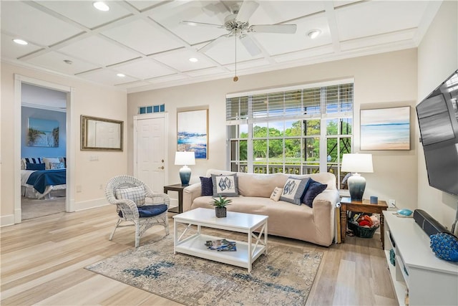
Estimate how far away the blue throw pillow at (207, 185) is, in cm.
412.1
